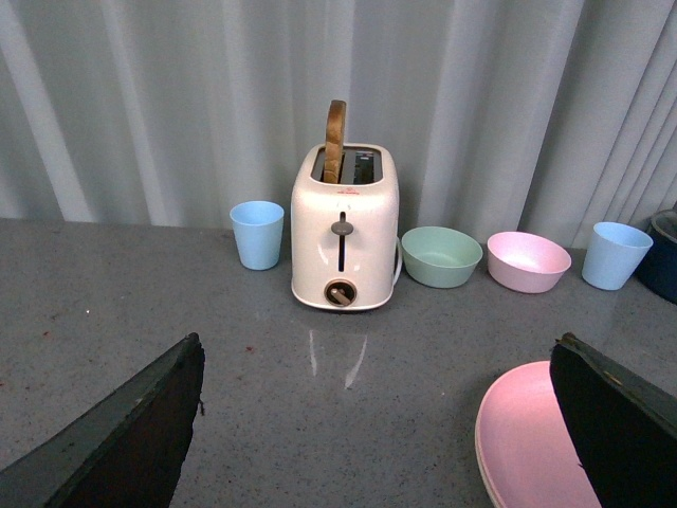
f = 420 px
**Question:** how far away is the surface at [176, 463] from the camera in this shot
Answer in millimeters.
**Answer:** 86 millimeters

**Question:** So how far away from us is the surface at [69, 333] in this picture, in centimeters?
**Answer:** 51.1 centimeters

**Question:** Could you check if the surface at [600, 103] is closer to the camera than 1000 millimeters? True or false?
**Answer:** true

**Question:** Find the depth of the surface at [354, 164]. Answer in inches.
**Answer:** 23.1 inches

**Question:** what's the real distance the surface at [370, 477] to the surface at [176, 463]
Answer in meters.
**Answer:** 0.323 meters

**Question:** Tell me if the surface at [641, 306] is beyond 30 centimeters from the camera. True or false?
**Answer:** true

